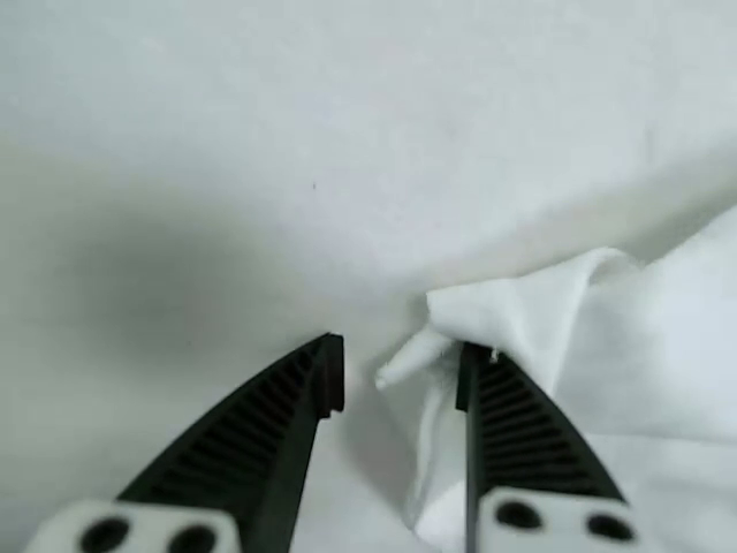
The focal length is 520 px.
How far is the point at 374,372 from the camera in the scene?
0.465 ft

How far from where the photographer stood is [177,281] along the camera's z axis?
0.123 meters

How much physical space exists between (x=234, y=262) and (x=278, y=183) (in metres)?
0.022

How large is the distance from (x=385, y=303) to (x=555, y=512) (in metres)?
0.065

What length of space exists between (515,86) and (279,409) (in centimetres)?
8.0

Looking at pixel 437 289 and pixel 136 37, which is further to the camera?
pixel 437 289

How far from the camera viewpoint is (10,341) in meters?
0.128

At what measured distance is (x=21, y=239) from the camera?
11.4 cm

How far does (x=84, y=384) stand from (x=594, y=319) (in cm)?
13.1

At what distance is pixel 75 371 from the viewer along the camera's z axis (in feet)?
0.439

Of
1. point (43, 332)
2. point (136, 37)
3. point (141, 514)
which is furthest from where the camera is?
point (43, 332)

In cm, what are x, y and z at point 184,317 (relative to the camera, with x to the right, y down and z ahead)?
(-4.5, 1.0, 12.8)

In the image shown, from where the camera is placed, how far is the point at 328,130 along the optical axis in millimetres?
106

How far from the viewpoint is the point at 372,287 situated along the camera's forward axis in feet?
0.416

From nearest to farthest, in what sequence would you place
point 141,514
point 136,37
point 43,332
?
point 141,514 < point 136,37 < point 43,332

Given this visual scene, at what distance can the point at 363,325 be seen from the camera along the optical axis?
5.24 inches

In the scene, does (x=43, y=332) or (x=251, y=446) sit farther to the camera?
(x=43, y=332)

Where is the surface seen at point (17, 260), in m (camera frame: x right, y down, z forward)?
(-0.078, -0.004, 0.117)

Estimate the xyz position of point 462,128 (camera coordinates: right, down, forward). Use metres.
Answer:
(0.019, -0.031, 0.108)

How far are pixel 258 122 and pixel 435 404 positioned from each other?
8.8 centimetres

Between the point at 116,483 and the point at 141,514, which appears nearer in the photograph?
the point at 141,514

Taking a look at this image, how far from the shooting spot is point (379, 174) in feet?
0.367

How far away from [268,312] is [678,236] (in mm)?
100
